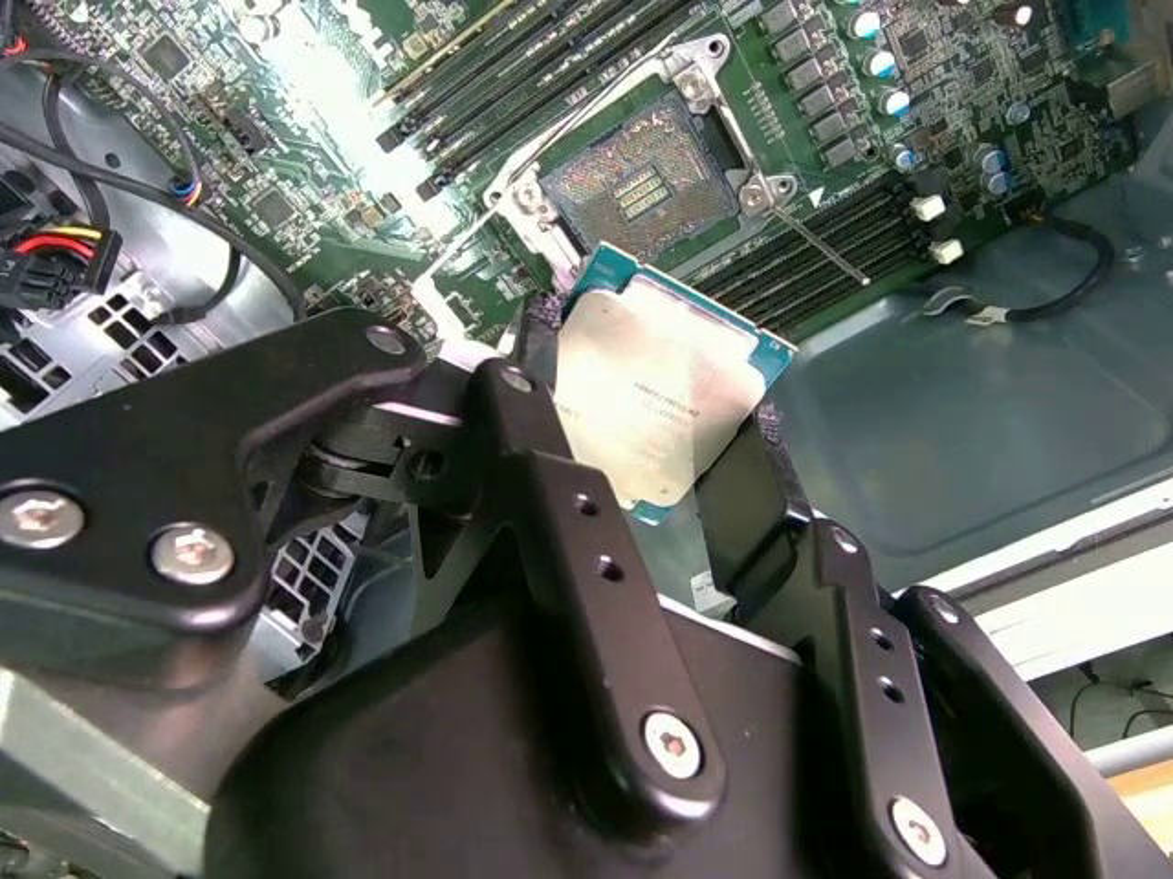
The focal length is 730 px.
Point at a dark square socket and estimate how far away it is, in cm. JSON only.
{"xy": [633, 182], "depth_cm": 27.1}
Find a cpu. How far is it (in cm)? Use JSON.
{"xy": [668, 394], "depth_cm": 14.8}
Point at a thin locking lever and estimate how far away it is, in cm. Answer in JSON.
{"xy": [842, 260], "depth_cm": 28.7}
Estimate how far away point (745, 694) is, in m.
0.082
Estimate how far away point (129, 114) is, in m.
0.260
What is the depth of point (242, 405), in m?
0.081
